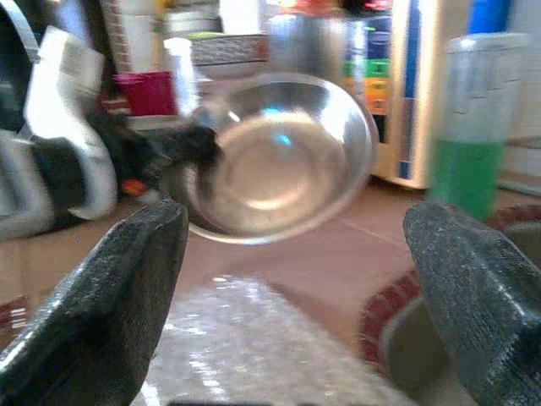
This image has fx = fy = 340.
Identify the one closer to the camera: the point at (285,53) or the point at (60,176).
The point at (60,176).

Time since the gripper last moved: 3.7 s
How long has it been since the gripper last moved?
It has been 3.7 seconds since the gripper last moved.

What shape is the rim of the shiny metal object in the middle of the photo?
Its rim is round.

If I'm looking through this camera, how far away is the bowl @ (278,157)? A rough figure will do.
Around 281 mm.

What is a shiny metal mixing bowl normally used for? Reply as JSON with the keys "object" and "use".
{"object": "metal mixing bowl", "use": "holding or mixing food ingredients"}

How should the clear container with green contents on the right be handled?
Keep it upright and grip gently.

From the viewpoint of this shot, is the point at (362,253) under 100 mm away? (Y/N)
N.

